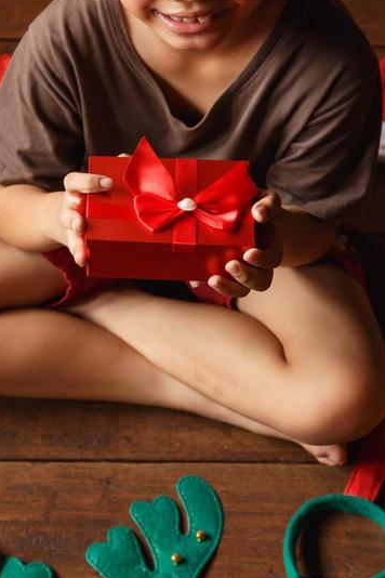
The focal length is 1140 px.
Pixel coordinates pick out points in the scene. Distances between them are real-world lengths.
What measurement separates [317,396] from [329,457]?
98mm

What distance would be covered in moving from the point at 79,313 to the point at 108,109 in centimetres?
25

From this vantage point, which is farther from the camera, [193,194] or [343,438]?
[343,438]

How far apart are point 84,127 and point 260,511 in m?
0.44

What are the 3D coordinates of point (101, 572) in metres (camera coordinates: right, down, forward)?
(-0.09, 0.28, 1.16)

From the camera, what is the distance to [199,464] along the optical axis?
4.04 ft

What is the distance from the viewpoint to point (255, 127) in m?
1.09

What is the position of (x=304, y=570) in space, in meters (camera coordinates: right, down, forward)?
(0.11, 0.29, 1.18)

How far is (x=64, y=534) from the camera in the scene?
3.88ft

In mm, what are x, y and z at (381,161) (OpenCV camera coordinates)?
(242, -163, 1467)

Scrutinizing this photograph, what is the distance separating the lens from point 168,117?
107cm

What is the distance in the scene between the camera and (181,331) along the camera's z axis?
1205 mm

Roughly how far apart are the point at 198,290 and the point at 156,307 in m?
0.05

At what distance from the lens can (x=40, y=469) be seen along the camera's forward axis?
1219mm

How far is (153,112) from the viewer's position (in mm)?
1094

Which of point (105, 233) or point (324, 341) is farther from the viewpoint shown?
point (324, 341)

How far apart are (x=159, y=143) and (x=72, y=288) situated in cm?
19

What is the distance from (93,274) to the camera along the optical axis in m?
1.02

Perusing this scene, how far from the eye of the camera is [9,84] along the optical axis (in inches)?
43.6

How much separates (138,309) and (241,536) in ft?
0.85

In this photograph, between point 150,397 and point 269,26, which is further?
point 150,397
